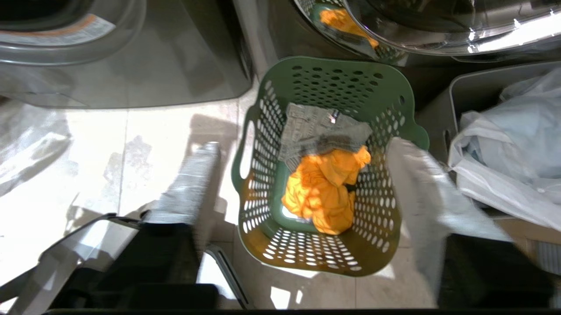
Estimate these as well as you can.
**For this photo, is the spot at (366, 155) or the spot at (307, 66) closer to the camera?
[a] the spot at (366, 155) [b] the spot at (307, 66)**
[b] the spot at (307, 66)

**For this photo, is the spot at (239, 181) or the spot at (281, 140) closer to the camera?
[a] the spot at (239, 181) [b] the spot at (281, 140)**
[a] the spot at (239, 181)

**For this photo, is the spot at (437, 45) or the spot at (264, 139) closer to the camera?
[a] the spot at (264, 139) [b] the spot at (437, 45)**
[b] the spot at (437, 45)

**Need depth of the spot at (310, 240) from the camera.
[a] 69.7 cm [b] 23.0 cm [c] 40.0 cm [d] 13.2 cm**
[a] 69.7 cm

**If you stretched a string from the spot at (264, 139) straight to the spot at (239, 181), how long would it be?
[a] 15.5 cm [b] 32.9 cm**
[a] 15.5 cm

